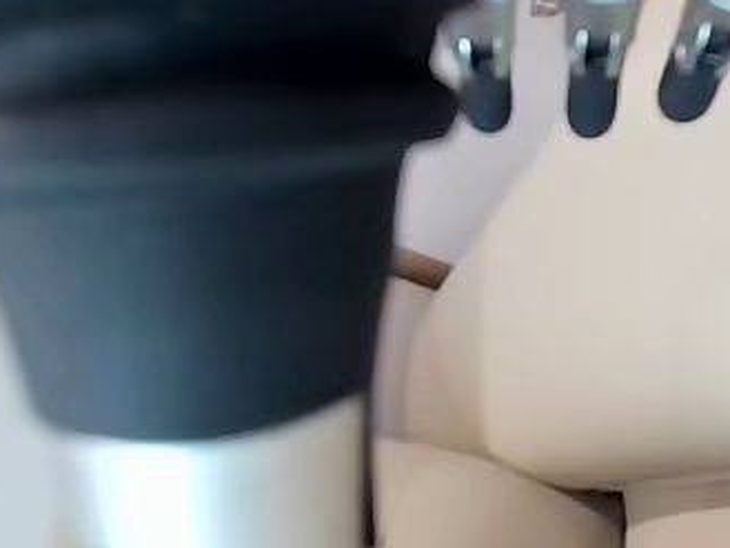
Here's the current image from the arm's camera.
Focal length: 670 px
is the camera less than 40 mm away from point (125, 178)
Return JSON.
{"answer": false}
Estimate depth: point (72, 138). [mm] A rough figure will do. Return JSON.
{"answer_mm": 66}
Determine whether point (254, 400) is positioned at a distance of less than 200 mm from the camera. Return JSON.
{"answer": true}
i need the depth for point (47, 296)
[mm] A rough figure will do. Return JSON.
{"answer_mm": 75}
Camera distance of point (322, 183) (mm)? A rough figure will do. Return JSON.
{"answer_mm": 72}
So is point (54, 407) further from the camera than 50 mm, would you say? Return JSON.
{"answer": true}
